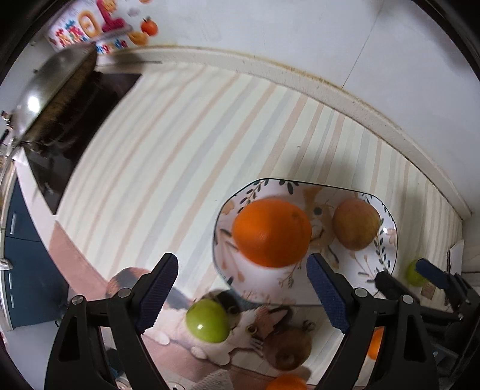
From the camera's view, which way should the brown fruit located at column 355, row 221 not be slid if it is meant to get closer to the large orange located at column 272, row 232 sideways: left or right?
right
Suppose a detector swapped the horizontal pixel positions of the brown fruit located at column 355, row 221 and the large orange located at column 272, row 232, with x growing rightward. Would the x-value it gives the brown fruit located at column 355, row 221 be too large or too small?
too small
